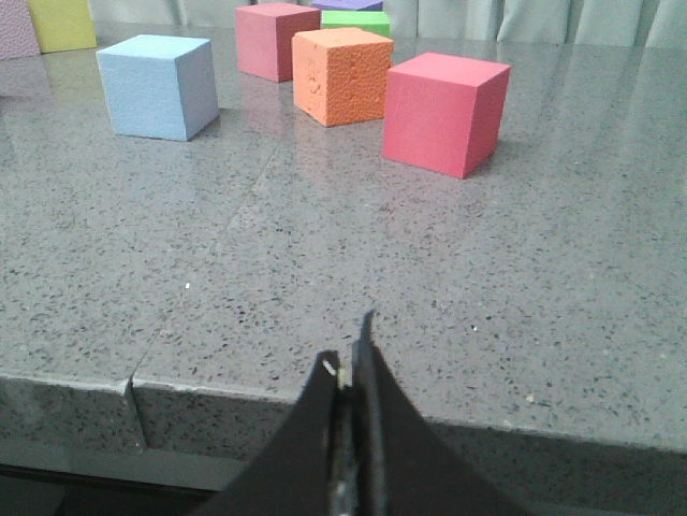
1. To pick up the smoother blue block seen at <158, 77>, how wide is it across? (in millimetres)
80 millimetres
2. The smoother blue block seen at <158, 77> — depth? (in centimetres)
37.0 centimetres
